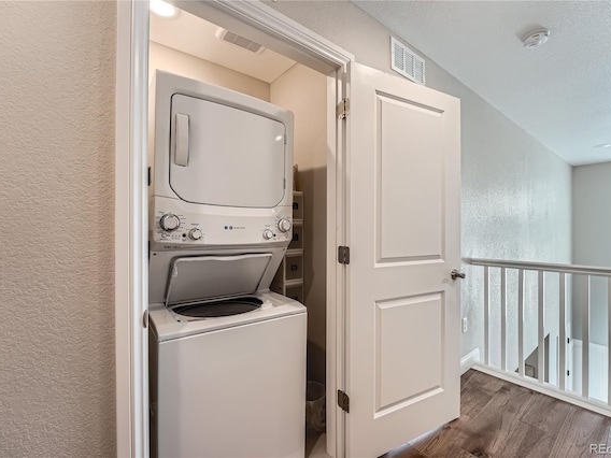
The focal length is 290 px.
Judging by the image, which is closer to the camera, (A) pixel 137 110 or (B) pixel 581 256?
(A) pixel 137 110

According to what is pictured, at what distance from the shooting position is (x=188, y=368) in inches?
43.9

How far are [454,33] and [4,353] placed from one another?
2.49 meters

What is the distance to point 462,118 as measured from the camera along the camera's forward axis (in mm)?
2400

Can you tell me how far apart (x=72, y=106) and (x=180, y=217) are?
519mm

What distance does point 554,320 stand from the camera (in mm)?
4158

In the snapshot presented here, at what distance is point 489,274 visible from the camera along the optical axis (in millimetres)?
2654

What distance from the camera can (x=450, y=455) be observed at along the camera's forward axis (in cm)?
149

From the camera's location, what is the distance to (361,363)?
56.8 inches

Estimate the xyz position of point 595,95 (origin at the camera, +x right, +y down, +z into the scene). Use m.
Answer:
(2.62, -1.21, 2.54)

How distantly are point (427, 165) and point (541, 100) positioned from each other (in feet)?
6.69

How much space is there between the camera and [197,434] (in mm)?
1131

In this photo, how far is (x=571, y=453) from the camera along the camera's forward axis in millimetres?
1484

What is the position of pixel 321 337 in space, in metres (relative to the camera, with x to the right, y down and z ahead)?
(0.10, 0.69, 1.87)

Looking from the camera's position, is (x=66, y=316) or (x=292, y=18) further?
(x=292, y=18)

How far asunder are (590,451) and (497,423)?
414 millimetres

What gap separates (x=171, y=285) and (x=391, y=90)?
147cm

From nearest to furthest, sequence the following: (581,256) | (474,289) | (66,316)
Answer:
(66,316), (474,289), (581,256)

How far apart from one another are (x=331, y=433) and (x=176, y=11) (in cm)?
234

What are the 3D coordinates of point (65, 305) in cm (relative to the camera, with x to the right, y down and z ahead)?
(-64, 20, 80)

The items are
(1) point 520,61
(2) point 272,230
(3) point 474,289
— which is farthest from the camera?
(3) point 474,289

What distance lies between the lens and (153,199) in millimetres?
1196
